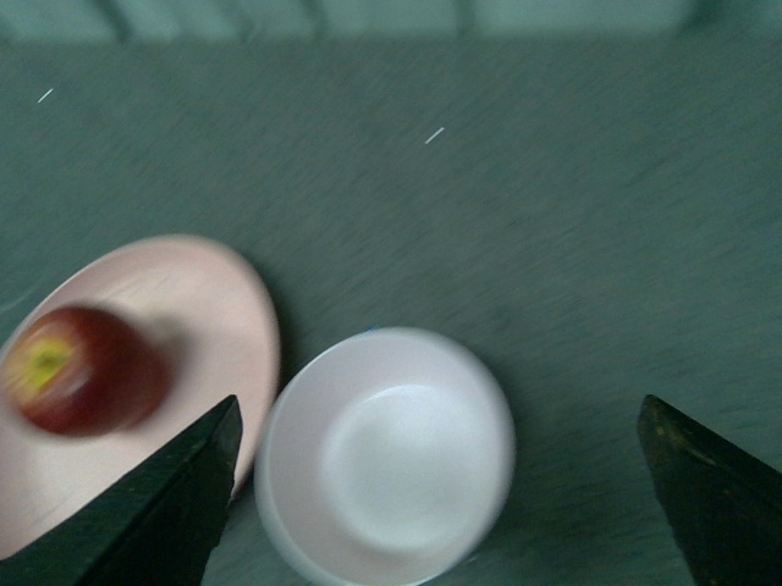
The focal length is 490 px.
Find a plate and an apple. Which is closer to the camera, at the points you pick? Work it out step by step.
Plate: pixel (183, 287), depth ≈ 35.9 cm
Apple: pixel (82, 372), depth ≈ 26.4 cm
Depths: 26.4 < 35.9
Closer to the camera: apple
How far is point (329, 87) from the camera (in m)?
0.439
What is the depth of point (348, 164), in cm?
40.9
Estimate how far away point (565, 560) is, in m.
0.226
